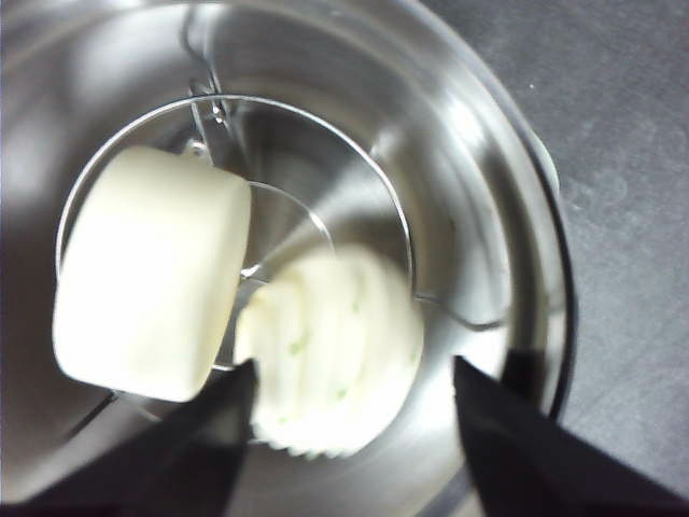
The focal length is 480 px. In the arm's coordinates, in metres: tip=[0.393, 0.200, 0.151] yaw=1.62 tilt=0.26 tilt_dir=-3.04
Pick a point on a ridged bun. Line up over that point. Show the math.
Ridged bun: at (335, 350)
Going straight down, the gripper lands at: (356, 373)
Offset right in the image ≈ -0.006 m
Offset up in the image ≈ 0.006 m
Image right, in the arm's axes = (cos(yaw), sin(yaw)) = (cos(1.62), sin(1.62)) = (-0.049, 0.999)
Image up, in the arm's axes = (-sin(yaw), cos(yaw)) = (-0.999, -0.049)
Move = offset right × image right + offset up × image up = -0.006 × (-0.049, 0.999) + 0.006 × (-0.999, -0.049) = (-0.006, -0.006) m
Goal = tip + move = (0.393, 0.200) + (-0.006, -0.006) = (0.387, 0.194) m
Distance to move = √((-0.006)² + (-0.006)²) = 0.008 m
Lined up already (within 0.02 m)? 0.008 < 0.02, so yes
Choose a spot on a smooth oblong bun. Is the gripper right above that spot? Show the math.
Smooth oblong bun: at (144, 285)
Going straight down, the gripper lands at: (356, 373)
Offset right in the image ≈ -0.049 m
Offset up in the image ≈ 0.023 m
Image right, in the arm's axes = (cos(yaw), sin(yaw)) = (cos(1.62), sin(1.62)) = (-0.049, 0.999)
Image up, in the arm's axes = (-sin(yaw), cos(yaw)) = (-0.999, -0.049)
Move = offset right × image right + offset up × image up = -0.049 × (-0.049, 0.999) + 0.023 × (-0.999, -0.049) = (-0.021, -0.050) m
Goal = tip + move = (0.393, 0.200) + (-0.021, -0.050) = (0.372, 0.150) m
Distance to move = √((-0.021)² + (-0.050)²) = 0.054 m
Lined up (within 0.02 m)? 0.054 ≥ 0.02, so no
